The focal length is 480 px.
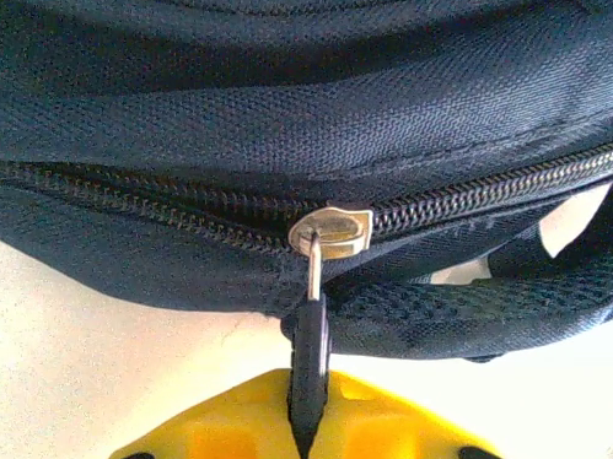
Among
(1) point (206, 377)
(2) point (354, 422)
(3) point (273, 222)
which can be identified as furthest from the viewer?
(1) point (206, 377)

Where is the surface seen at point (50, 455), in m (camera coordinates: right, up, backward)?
(-0.067, -0.059, -0.125)

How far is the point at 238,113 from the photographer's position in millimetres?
84

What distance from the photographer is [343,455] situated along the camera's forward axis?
0.07m

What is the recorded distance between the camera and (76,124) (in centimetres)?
8.3

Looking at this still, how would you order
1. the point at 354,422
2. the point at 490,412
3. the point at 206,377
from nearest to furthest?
the point at 354,422
the point at 206,377
the point at 490,412

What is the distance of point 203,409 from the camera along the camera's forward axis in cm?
7.7

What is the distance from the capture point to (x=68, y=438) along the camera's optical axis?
127mm

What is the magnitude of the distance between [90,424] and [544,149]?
13.1cm

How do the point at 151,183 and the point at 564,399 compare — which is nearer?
the point at 151,183

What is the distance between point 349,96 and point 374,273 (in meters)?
0.05

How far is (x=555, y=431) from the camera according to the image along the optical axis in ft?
0.64

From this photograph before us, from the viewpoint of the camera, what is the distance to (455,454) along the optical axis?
0.208 ft

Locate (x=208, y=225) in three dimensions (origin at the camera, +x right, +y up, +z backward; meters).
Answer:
(-0.019, 0.001, -0.094)

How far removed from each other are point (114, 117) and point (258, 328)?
8.4cm

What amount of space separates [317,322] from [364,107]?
3.8 cm

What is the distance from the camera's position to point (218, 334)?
14.4 cm

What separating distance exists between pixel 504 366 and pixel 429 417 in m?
0.13

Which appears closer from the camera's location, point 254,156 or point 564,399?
point 254,156

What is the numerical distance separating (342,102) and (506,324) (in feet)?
0.22

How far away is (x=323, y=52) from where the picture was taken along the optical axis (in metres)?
0.09

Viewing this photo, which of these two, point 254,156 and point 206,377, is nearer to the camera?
point 254,156

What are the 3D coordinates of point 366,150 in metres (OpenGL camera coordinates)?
(0.011, 0.014, -0.088)
